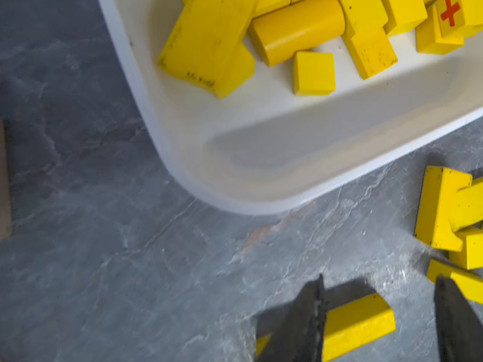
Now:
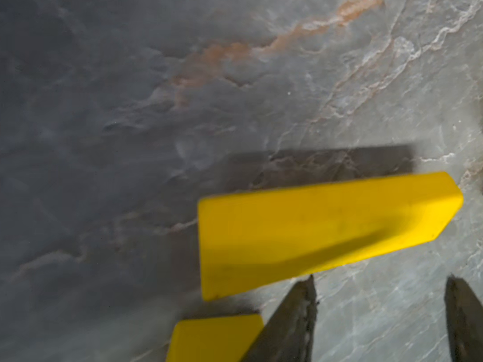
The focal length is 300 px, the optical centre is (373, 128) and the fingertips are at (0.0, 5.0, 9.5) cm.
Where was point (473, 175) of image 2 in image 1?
[413, 264]
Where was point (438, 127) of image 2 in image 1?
[379, 240]
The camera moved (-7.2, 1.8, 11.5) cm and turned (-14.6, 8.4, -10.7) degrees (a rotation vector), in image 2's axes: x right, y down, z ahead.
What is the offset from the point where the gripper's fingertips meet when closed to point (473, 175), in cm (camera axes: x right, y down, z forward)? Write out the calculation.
Match in image 1: (413, 264)
Lens distortion: small
With the camera's turn undone = (413, 264) rotated by (14.6, -8.4, 10.7) degrees = (350, 180)
Shift in x = 350 − 473 = -123 px
Pixels from centre = 350 − 373 = -23 px
Depth = (focal length × move right − pixels from centre × move ahead) ÷ shift = (300 × (-7.2) − (-23) × 11.5) ÷ (-123) = (-2160 − (-264.5)) ÷ (-123) = -1895.5 ÷ (-123) = 15.4 cm
Right of the camera = (x − centre x) × depth ÷ focal length = (473 − 373) × 15.4 ÷ 300 = 5.1 cm
Down from the camera = (y − centre y) × depth ÷ focal length = (175 − 128) × 15.4 ÷ 300 = 2.4 cm
From the fingertips = (right, down, depth) − fingertips = (5.1, 2.4, 15.4) − (0.0, 5.0, 9.5) = (5.1, -2.6, 5.9) cm
Would the fingertips close on that exact spot? no
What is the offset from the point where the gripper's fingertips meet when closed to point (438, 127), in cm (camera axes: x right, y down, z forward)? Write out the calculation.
Match in image 1: (379, 240)
Lens distortion: small
With the camera's turn undone = (379, 240) rotated by (14.6, -8.4, 10.7) degrees = (323, 155)
Shift in x = 323 − 438 = -115 px
Pixels from centre = 323 − 373 = -50 px
Depth = (focal length × move right − pixels from centre × move ahead) ÷ shift = (300 × (-7.2) − (-50) × 11.5) ÷ (-115) = (-2160 − (-575)) ÷ (-115) = -1585 ÷ (-115) = 13.8 cm
Right of the camera = (x − centre x) × depth ÷ focal length = (438 − 373) × 13.8 ÷ 300 = 3.0 cm
Down from the camera = (y − centre y) × depth ÷ focal length = (127 − 128) × 13.8 ÷ 300 = 0.0 cm
From the fingertips = (right, down, depth) − fingertips = (3.0, 0.0, 13.8) − (0.0, 5.0, 9.5) = (3.0, -5.0, 4.3) cm
Would the fingertips close on that exact spot? no
